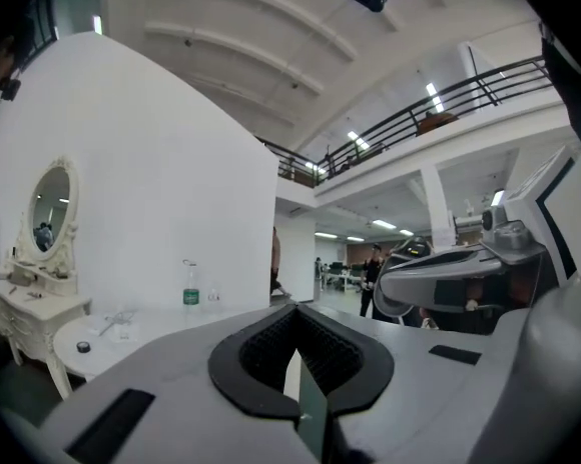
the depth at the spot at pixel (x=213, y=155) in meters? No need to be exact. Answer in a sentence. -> The distance from the camera to the spot at pixel (x=213, y=155) comes out to 0.95 m.
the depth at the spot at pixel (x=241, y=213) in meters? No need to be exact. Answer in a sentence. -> The distance from the camera to the spot at pixel (x=241, y=213) comes out to 1.02 m.
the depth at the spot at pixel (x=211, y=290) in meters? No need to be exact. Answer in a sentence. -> The distance from the camera to the spot at pixel (x=211, y=290) comes out to 0.77 m.
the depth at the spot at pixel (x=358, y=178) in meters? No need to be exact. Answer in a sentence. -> The distance from the camera to the spot at pixel (x=358, y=178) comes out to 2.45 m.
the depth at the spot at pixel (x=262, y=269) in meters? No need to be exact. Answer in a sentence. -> The distance from the camera to the spot at pixel (x=262, y=269) comes out to 1.07 m.
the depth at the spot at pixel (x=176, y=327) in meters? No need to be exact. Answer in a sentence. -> The distance from the camera to the spot at pixel (x=176, y=327) comes out to 0.59 m.
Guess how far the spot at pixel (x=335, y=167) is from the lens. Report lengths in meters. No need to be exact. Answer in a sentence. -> The estimated depth of the spot at pixel (x=335, y=167) from the camera is 3.35 m.
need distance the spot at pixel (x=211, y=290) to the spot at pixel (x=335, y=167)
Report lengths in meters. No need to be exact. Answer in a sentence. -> The distance separating the spot at pixel (x=211, y=290) and the spot at pixel (x=335, y=167) is roughly 3.52 m.
